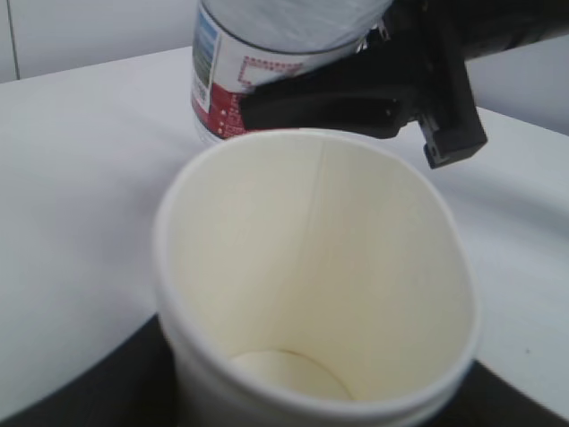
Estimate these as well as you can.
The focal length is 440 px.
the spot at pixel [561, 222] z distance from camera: 33 cm
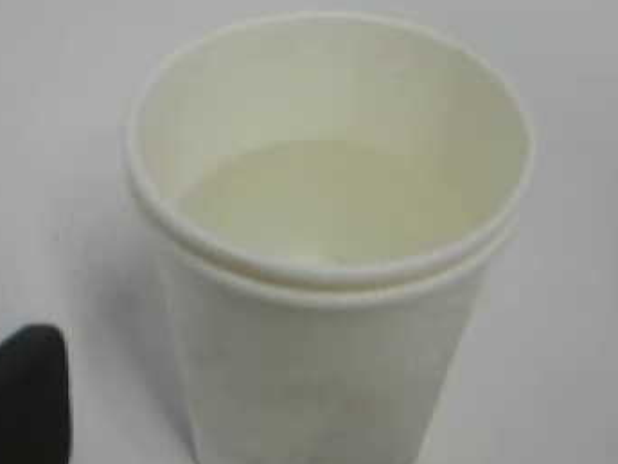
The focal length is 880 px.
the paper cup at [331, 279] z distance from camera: 12 cm
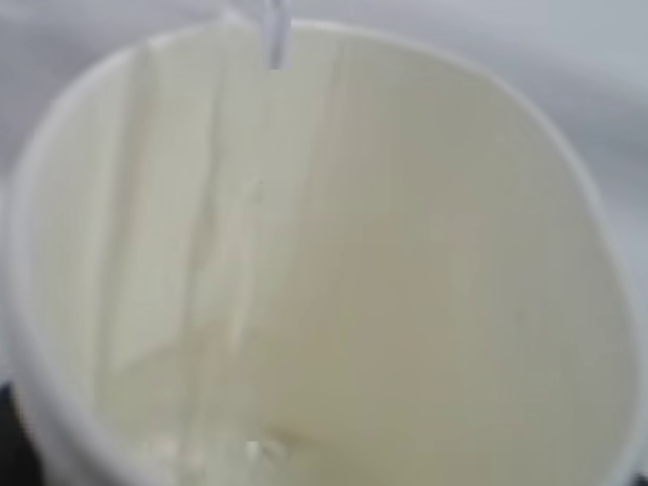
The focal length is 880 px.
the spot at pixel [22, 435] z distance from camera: 9 cm
